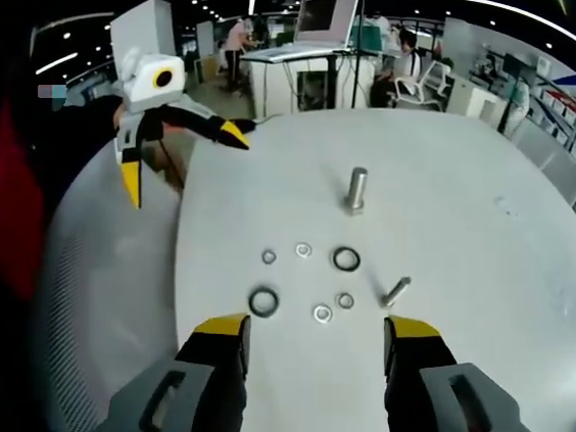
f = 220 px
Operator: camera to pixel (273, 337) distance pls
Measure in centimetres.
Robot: 18.9
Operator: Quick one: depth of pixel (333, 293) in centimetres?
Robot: 21.6
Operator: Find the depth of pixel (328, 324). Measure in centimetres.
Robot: 19.4
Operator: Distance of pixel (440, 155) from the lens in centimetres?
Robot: 39.3
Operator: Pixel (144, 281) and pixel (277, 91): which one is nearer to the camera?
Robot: pixel (144, 281)
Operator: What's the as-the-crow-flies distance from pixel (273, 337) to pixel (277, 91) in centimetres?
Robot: 210.8
